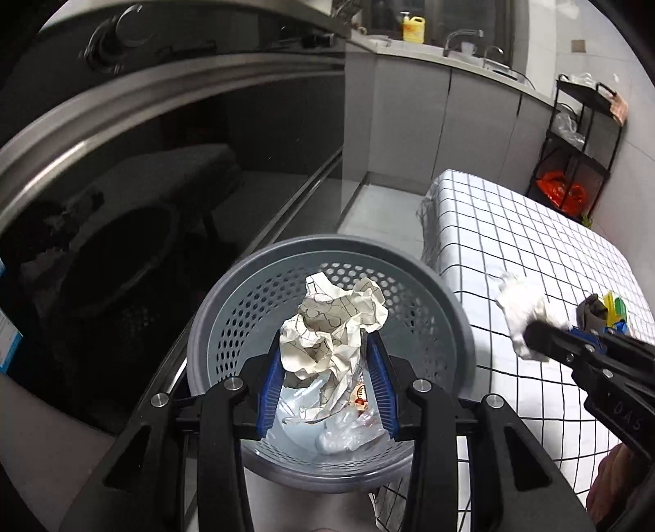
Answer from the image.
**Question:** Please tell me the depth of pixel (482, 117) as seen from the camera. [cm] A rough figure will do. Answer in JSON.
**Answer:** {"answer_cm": 84}

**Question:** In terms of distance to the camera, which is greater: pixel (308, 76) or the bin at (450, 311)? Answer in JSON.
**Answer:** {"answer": "pixel (308, 76)"}

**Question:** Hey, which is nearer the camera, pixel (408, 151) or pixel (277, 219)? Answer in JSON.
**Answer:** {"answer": "pixel (277, 219)"}

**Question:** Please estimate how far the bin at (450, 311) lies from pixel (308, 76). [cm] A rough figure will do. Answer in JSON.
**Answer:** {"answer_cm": 50}

